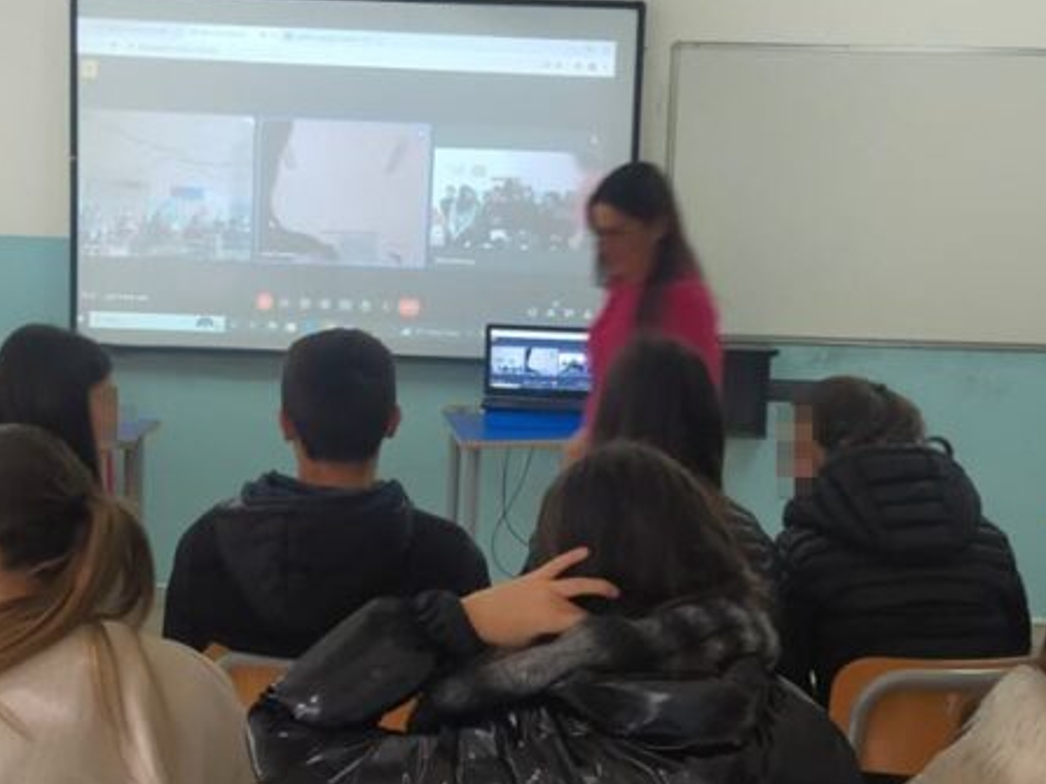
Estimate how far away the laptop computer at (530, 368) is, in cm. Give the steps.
Edges: (483, 368), (588, 368)
Actual size: about 33.2 cm
Size in the image = 588 - 483 = 105 px
Focal length: about 1550 px
Distance = focal length * actual size / size in the image = 1550 * 33.2 / 105 = 490.1 cm
